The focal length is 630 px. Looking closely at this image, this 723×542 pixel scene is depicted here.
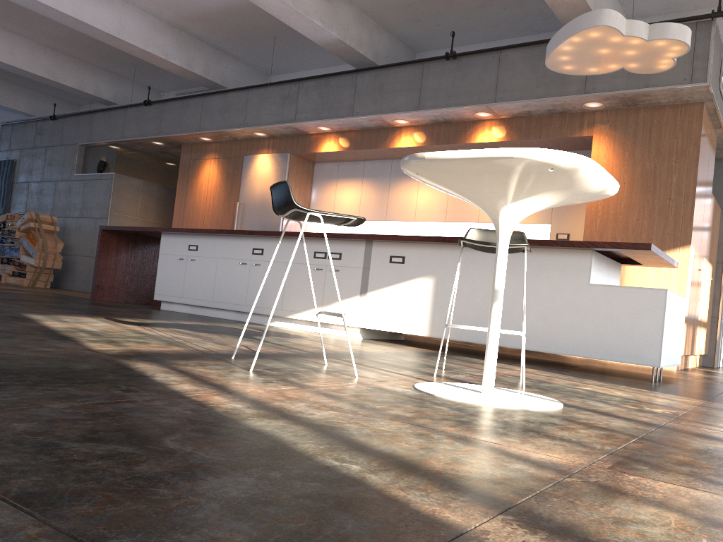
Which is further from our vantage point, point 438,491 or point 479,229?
point 479,229

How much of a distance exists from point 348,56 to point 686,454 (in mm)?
7249

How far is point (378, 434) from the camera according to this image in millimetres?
1604

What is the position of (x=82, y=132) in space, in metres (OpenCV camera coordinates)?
(-5.69, -2.84, 11.63)

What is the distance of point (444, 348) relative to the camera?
5.67 metres

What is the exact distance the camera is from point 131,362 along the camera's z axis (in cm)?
247

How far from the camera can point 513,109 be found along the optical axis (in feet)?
23.3

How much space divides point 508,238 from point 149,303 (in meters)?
7.11

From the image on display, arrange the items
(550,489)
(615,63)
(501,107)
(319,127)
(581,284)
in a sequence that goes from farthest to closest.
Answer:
1. (319,127)
2. (501,107)
3. (615,63)
4. (581,284)
5. (550,489)

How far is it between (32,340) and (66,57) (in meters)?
9.53

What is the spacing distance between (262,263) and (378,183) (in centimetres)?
307

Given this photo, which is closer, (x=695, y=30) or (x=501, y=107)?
(x=695, y=30)

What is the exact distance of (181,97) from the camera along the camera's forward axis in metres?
9.94

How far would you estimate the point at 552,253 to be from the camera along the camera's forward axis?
15.8 ft

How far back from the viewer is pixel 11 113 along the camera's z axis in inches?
561

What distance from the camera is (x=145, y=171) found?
38.3 ft

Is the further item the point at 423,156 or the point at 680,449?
the point at 423,156

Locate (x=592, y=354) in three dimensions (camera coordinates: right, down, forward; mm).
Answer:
(1504, 514, 4596)

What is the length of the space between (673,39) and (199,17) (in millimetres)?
6258

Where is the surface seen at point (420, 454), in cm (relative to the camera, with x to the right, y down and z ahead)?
(7, 39, 143)

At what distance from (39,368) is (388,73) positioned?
6.60 m

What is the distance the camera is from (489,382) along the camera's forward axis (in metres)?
2.63

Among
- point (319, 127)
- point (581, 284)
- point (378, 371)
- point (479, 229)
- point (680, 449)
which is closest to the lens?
point (680, 449)
